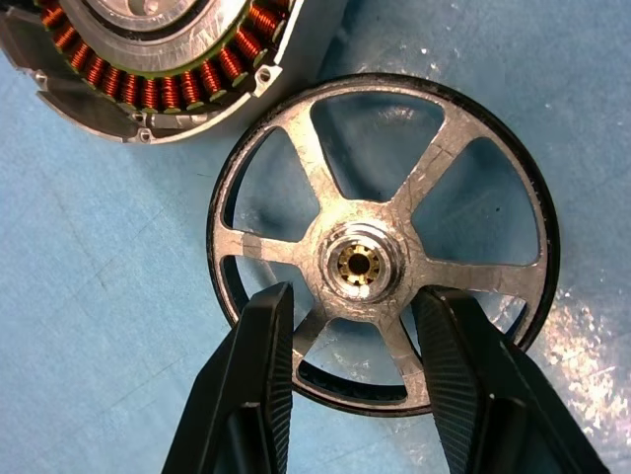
In camera coordinates, the spoked rotor located at x=384, y=243 has a depth of 9.8 centimeters.
A string stretched from the spoked rotor located at x=384, y=243 to pixel x=236, y=278 would measure 5.6 centimeters.
Pixel x=282, y=370 lies at a distance from pixel x=70, y=50 of about 10.1 centimeters.
The distance between the camera and pixel x=70, y=50 comes out to 10.4 centimeters.
Pixel x=236, y=278 is at a depth of 13.1 centimeters.
In terms of distance to the camera, between pixel x=144, y=243 and pixel x=465, y=39 the larger belongs to pixel x=144, y=243.
As for pixel x=282, y=370 and pixel x=42, y=56, the farther away is pixel x=42, y=56.
